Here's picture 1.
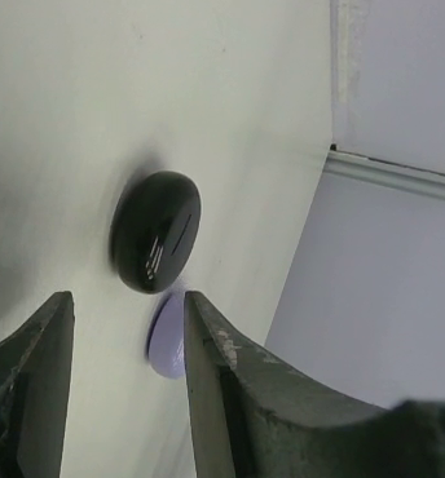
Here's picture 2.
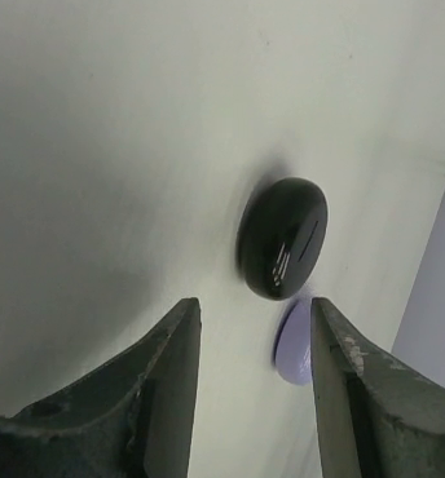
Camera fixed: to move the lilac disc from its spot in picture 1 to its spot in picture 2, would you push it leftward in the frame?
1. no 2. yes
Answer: 1
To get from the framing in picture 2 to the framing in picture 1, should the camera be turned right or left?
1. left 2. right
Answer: 2
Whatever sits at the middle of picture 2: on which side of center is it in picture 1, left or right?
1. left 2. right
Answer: 1
